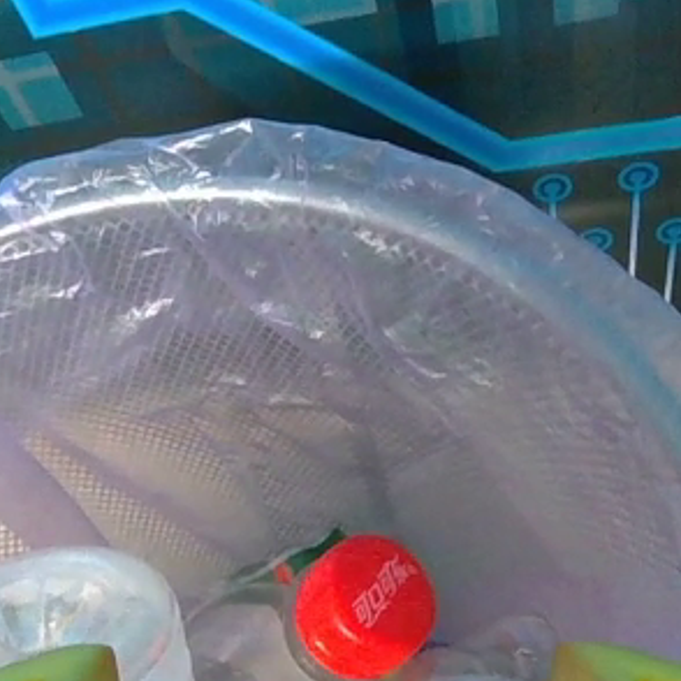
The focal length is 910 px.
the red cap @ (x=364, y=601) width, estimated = 3 centimeters
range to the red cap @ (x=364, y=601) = 20 centimeters
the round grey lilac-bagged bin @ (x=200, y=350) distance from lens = 27 centimeters
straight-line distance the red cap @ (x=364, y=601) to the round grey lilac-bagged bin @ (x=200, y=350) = 10 centimeters
